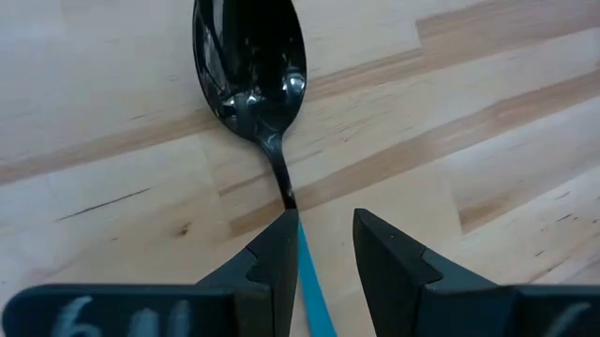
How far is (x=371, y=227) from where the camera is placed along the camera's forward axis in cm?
8.7

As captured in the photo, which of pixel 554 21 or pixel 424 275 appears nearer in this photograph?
pixel 424 275

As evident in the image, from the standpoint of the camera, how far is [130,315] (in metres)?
0.035

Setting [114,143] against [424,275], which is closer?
[424,275]

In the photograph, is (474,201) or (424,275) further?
(474,201)

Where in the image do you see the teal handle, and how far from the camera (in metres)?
(309,282), 0.132 metres

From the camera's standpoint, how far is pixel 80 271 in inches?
4.11

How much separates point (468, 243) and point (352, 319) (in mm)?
77

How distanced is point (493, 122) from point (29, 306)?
200 millimetres

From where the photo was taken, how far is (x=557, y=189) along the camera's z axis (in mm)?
188

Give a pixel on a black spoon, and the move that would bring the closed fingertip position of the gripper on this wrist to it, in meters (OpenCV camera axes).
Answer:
[248, 65], offset (-0.030, -0.058, 0.003)

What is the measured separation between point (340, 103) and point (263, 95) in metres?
0.039

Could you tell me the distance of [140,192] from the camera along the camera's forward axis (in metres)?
0.111

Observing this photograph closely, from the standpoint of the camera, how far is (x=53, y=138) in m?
0.102

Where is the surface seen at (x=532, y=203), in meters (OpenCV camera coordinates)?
(0.139, 0.019, 0.181)

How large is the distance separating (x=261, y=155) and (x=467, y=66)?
4.88 inches

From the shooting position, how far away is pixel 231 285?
0.056 meters

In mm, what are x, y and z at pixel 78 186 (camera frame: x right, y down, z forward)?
(-78, 5, 104)

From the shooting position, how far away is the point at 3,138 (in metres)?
0.097
